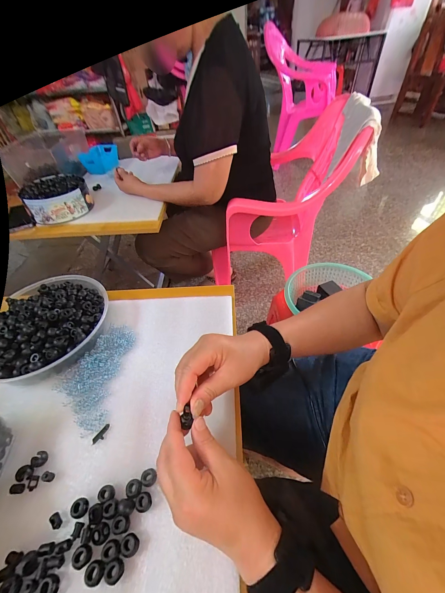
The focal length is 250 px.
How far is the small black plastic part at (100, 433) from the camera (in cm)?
33.7
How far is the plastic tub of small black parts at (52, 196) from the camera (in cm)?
76.7
